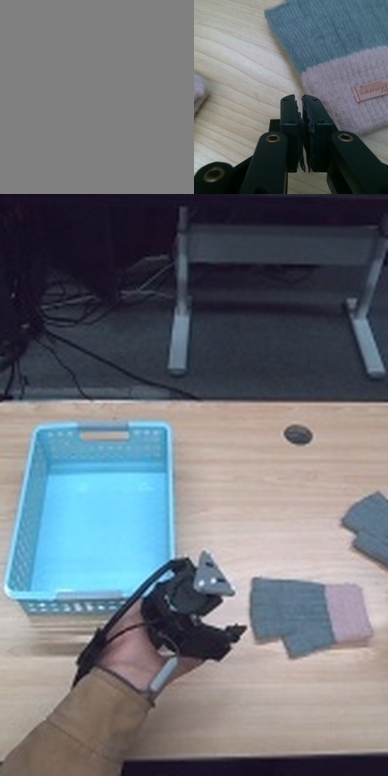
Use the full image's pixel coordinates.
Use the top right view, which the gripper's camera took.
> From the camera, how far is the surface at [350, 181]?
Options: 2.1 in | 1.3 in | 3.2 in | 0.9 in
2.1 in
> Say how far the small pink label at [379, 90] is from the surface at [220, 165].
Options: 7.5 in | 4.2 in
4.2 in
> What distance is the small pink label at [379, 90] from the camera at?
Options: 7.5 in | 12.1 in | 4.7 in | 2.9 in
4.7 in
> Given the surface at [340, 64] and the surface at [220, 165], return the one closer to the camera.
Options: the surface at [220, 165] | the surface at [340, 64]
the surface at [220, 165]
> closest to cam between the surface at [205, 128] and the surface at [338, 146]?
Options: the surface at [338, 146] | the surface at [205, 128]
the surface at [338, 146]
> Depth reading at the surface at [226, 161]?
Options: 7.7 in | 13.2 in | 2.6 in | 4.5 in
4.5 in
